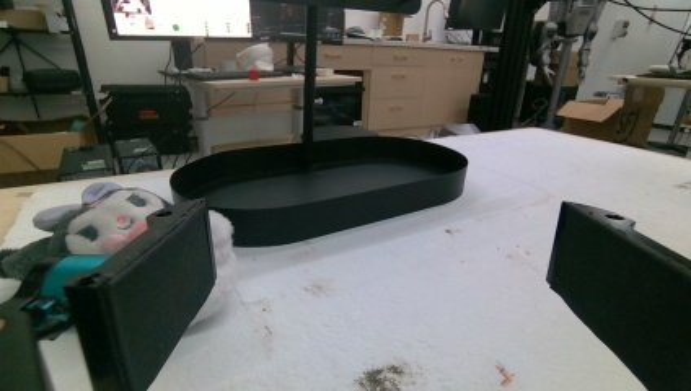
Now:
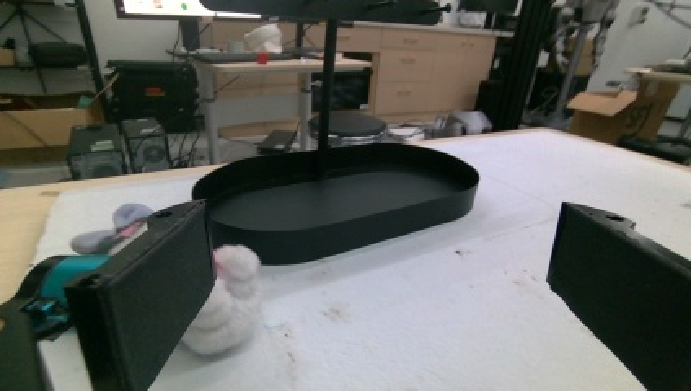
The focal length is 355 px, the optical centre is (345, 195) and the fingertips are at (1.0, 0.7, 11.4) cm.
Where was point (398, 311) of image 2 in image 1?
[385, 285]
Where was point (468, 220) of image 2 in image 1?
[459, 204]
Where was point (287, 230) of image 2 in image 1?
[268, 208]
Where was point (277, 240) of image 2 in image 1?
[258, 219]
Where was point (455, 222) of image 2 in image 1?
[445, 205]
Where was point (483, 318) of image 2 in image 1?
[475, 289]
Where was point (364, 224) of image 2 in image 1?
[349, 203]
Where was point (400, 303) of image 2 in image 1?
[386, 278]
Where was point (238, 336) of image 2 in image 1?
[211, 311]
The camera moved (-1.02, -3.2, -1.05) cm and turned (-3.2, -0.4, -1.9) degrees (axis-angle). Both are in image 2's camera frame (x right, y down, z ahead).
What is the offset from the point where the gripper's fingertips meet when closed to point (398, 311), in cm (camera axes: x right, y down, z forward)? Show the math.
Same point in image 1: (385, 285)
Lens distortion: small
Corrected for the turn = (385, 285) rotated by (3.2, 0.4, 1.9) degrees = (384, 266)
Shift in y = 266 − 311 = -45 px
Pixels from centre = 266 − 195 = 71 px
Depth = (focal length × move down − pixels from centre × move ahead) ÷ shift = (355 × (-3.2) − 71 × (-1.05)) ÷ (-45) = (-1136 − (-74.55)) ÷ (-45) = -1061.45 ÷ (-45) = 23.6 cm
Right of the camera = (x − centre x) × depth ÷ focal length = (398 − 345) × 23.6 ÷ 355 = 3.5 cm
Down from the camera = (y − centre y) × depth ÷ focal length = (311 − 195) × 23.6 ÷ 355 = 7.7 cm
Offset = (right, down, depth) − fingertips = (3.5, 7.7, 23.6) − (1.0, 0.7, 11.4) = (2.5, 7.0, 12.2) cm
Would the fingertips close on that exact spot? no
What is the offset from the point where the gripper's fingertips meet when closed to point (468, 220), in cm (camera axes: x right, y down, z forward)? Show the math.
Same point in image 1: (459, 204)
Lens distortion: small
Corrected for the turn = (459, 204) rotated by (3.2, 0.4, 1.9) degrees = (462, 188)
Shift in y = 188 − 220 = -32 px
Pixels from centre = 188 − 195 = -7 px
Depth = (focal length × move down − pixels from centre × move ahead) ÷ shift = (355 × (-3.2) − (-7) × (-1.05)) ÷ (-32) = (-1136 − 7.35) ÷ (-32) = -1143.35 ÷ (-32) = 35.7 cm
Right of the camera = (x − centre x) × depth ÷ focal length = (468 − 345) × 35.7 ÷ 355 = 12.4 cm
Down from the camera = (y − centre y) × depth ÷ focal length = (220 − 195) × 35.7 ÷ 355 = 2.5 cm
Offset = (right, down, depth) − fingertips = (12.4, 2.5, 35.7) − (1.0, 0.7, 11.4) = (11.4, 1.8, 24.3) cm
Would the fingertips close on that exact spot? no
